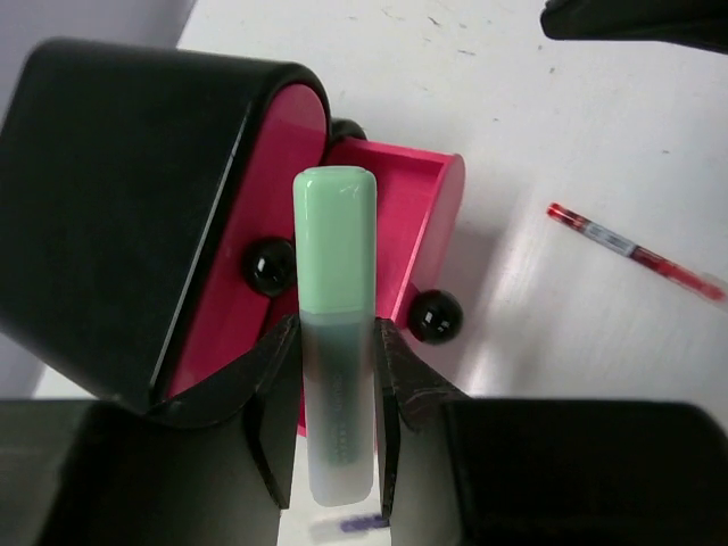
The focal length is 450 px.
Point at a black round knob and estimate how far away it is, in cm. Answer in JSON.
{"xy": [436, 312], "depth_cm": 23.3}
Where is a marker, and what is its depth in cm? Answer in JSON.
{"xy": [334, 198], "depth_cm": 12.3}
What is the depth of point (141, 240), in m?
0.212
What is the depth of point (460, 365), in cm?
32.4
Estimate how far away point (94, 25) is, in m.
0.451
